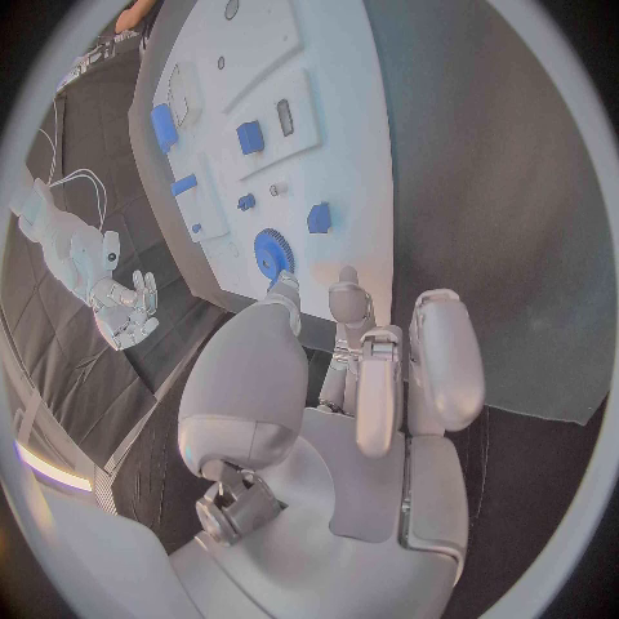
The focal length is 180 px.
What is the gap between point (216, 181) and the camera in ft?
0.653

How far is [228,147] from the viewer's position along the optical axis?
155 millimetres

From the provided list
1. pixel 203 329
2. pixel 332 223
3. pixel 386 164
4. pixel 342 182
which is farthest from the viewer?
pixel 203 329

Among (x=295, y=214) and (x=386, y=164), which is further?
(x=295, y=214)

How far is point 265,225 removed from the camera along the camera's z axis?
201 millimetres

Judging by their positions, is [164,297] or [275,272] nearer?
[275,272]

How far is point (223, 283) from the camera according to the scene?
0.374 metres

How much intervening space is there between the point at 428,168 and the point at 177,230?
559mm

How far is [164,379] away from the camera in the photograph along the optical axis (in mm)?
927

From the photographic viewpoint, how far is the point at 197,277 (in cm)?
48.4

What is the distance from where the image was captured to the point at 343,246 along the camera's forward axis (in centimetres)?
16.2

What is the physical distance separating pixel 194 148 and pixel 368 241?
267mm

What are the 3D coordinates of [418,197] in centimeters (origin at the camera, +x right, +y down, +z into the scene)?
(7.9, -6.6, 10.6)

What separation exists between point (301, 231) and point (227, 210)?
128 mm

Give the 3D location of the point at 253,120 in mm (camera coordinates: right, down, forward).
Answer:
(-53, -139, 121)

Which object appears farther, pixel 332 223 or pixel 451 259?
pixel 332 223

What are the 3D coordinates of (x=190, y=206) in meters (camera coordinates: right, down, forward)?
(-0.214, -0.146, 0.247)

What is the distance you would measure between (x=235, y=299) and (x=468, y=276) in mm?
420

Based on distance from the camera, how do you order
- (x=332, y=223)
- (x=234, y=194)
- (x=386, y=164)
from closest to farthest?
(x=386, y=164) → (x=332, y=223) → (x=234, y=194)

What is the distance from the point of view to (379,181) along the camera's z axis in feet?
0.362

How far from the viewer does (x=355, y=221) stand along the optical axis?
0.461 ft

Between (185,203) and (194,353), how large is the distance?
3.633 ft

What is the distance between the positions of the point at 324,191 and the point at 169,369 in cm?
138.1
